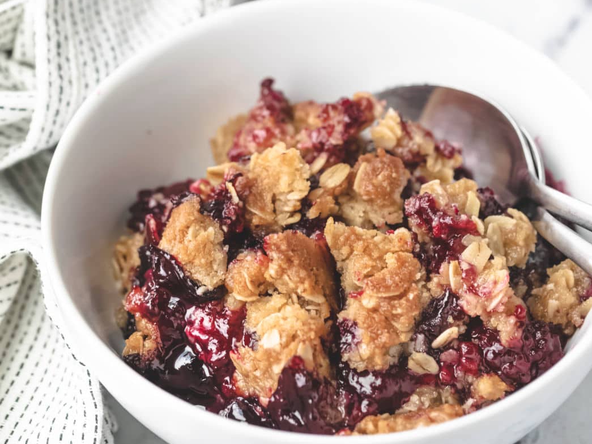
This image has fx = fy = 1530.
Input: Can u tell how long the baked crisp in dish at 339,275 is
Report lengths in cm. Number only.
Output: 11.8
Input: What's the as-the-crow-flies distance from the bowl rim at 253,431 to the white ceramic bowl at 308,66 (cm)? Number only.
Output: 13.2
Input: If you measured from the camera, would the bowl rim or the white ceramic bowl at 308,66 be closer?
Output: bowl rim
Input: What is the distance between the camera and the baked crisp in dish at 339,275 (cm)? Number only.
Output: 38.3
